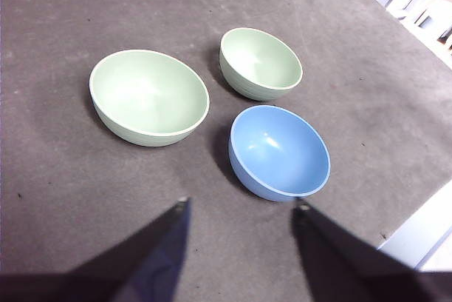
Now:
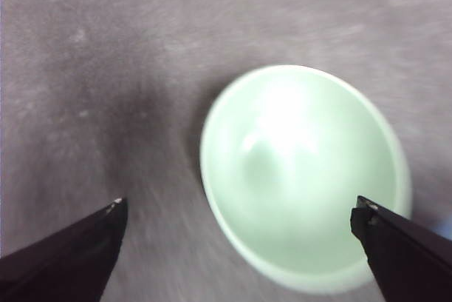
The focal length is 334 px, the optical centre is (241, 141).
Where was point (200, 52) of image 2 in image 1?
[88, 59]
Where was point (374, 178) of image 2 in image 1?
[198, 101]
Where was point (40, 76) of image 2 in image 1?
out of view
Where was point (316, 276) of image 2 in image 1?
[163, 134]
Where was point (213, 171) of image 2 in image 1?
[100, 101]
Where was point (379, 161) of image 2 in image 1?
[198, 93]
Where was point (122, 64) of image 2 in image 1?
[37, 67]
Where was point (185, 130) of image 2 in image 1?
[83, 98]
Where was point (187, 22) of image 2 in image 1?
[77, 45]
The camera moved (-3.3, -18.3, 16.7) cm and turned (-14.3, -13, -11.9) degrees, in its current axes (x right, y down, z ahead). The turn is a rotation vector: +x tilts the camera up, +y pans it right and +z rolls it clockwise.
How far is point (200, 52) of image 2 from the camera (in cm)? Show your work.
Match in image 1: (88, 59)
Lens distortion: small
Corrected for the turn = (88, 59) rotated by (14.3, 13, 11.9) degrees = (190, -52)
Shift in y = -52 - 52 = -104 px
Pixels from centre = -52 - 141 = -193 px
Depth = (focal length * move down - pixels from centre * move ahead) / shift = (334 * (-18.3) - (-193) * 16.7) / (-104) = (-6112.2 - (-3223.1)) / (-104) = -2889.1 / (-104) = 27.8 cm
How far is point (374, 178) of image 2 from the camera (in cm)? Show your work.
Match in image 1: (198, 101)
Lens distortion: small
Corrected for the turn = (198, 101) rotated by (14.3, 13, 11.9) degrees = (293, 12)
Shift in y = 12 - 178 = -166 px
Pixels from centre = 12 - 141 = -129 px
Depth = (focal length * move down - pixels from centre * move ahead) / shift = (334 * (-18.3) - (-129) * 16.7) / (-166) = (-6112.2 - (-2154.3)) / (-166) = -3957.9 / (-166) = 23.8 cm
